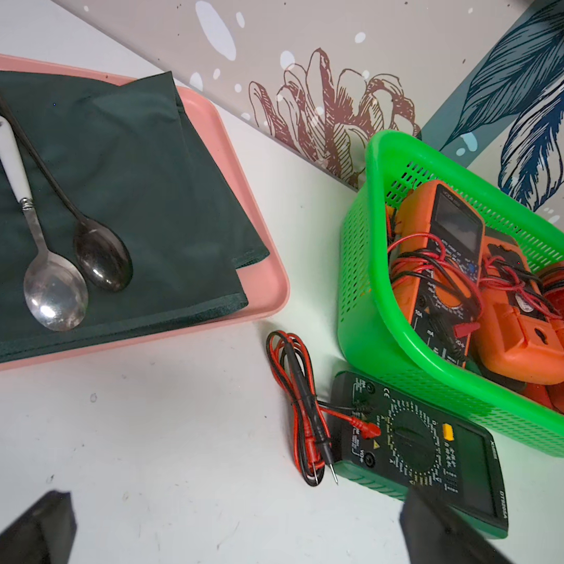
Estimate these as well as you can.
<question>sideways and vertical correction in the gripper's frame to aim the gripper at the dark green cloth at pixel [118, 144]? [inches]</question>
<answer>Left 4.3 inches, up 2.6 inches</answer>
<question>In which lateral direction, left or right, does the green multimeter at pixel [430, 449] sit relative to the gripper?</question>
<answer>Right</answer>
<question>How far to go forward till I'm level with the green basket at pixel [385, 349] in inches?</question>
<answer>About 6.6 inches</answer>
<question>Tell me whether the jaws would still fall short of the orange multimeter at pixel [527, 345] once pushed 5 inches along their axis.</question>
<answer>Yes</answer>
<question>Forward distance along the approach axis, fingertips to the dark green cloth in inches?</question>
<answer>About 11.1 inches</answer>
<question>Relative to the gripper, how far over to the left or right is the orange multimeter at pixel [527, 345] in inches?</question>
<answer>Right 9.9 inches</answer>
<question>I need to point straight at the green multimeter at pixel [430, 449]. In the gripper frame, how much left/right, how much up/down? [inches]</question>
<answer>Right 6.2 inches, down 5.5 inches</answer>
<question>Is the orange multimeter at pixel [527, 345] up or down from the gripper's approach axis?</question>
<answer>Down</answer>
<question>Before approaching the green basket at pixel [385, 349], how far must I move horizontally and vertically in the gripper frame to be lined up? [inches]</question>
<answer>Right 4.5 inches, down 2.6 inches</answer>
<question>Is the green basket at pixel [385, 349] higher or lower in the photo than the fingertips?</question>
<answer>Higher</answer>
